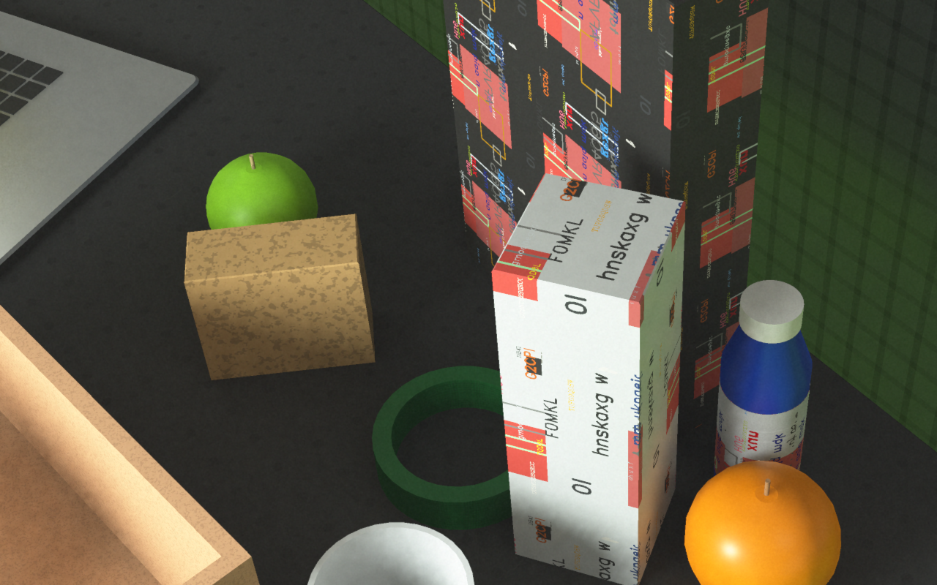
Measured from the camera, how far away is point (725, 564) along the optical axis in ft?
2.474

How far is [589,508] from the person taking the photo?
0.775 meters

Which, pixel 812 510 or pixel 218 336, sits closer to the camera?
pixel 812 510

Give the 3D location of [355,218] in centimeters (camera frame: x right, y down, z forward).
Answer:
(-6.5, -4.3, 90.2)

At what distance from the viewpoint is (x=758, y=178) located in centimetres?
108.6

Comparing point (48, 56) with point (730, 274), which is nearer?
point (730, 274)

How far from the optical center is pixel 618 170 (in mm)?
773

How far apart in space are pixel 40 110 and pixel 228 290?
31.4cm

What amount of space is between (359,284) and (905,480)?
0.318 m

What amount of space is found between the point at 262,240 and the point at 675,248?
28.2cm

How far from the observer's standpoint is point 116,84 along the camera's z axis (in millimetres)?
1128

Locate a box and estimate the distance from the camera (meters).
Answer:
(591, 373), 0.703 meters

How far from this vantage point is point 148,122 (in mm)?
1094

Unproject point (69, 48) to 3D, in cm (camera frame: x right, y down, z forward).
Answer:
(-29.5, -18.1, 116.4)

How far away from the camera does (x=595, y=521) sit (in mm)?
781

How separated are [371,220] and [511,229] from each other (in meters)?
0.138

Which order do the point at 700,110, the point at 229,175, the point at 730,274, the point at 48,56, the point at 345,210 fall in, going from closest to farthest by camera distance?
the point at 700,110
the point at 730,274
the point at 229,175
the point at 345,210
the point at 48,56

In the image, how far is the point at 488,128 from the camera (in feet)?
2.896
